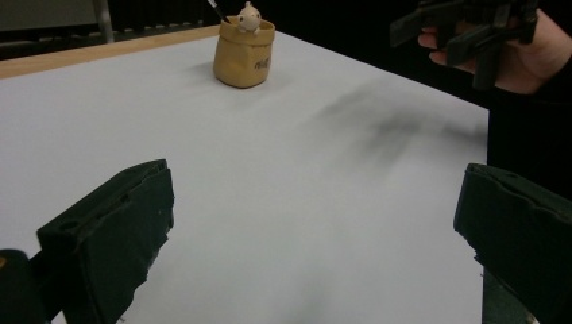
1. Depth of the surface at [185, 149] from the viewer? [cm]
Close to 28.5 cm.
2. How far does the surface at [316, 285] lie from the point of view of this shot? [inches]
About 7.8 in.
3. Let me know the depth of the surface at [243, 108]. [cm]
About 36.7 cm from the camera.
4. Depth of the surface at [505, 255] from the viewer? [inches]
About 2.8 in from the camera.
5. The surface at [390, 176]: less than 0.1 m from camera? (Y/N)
N
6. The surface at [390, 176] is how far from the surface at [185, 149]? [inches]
Just about 8.4 in.
